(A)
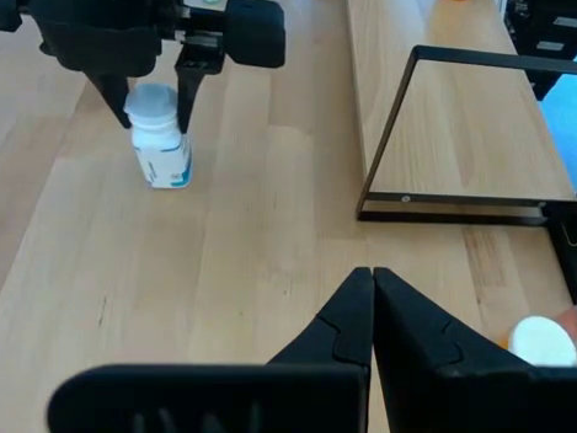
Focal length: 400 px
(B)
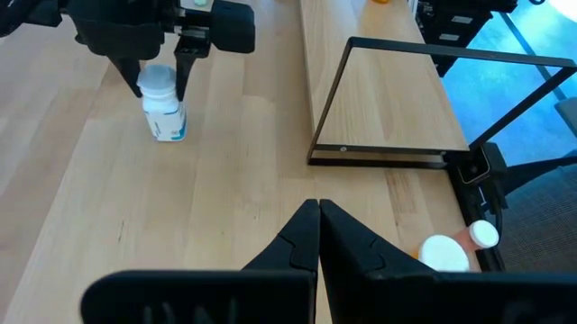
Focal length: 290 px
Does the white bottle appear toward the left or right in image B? Left.
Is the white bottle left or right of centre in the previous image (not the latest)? Left.
